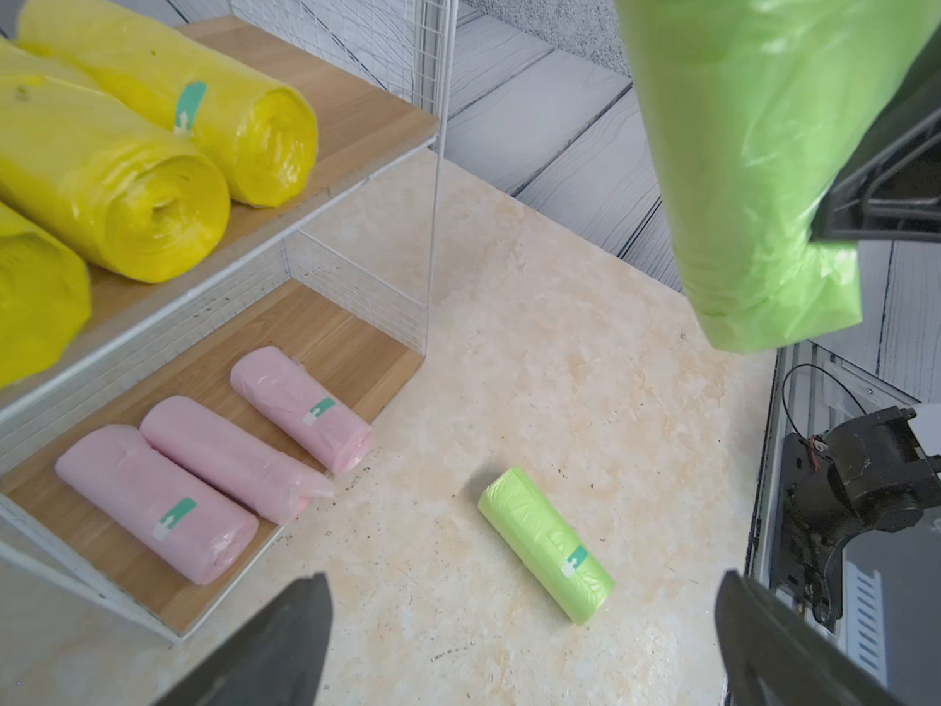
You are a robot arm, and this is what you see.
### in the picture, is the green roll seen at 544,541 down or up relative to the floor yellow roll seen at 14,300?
Down.

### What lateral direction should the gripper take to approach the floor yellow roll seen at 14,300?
Left.

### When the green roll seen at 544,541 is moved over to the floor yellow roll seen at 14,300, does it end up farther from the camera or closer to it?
Closer.

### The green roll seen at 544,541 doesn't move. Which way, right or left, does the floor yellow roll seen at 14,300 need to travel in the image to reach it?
Right.

